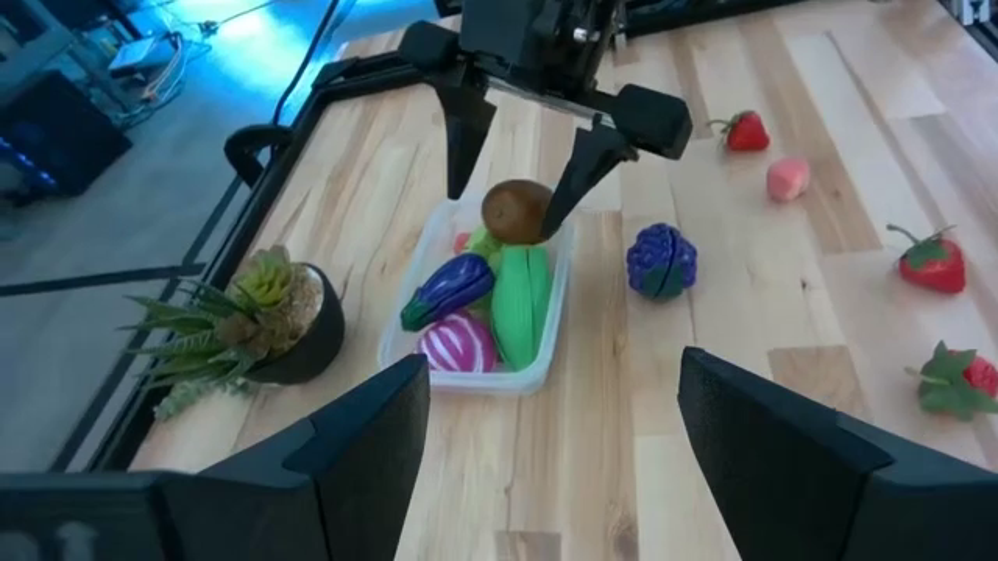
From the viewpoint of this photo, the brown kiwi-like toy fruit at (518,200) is 0.380 m away.
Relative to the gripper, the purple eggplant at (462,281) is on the left.
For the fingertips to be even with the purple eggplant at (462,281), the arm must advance 0.229 m.
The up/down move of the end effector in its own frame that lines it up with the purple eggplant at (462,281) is 0.059 m down.
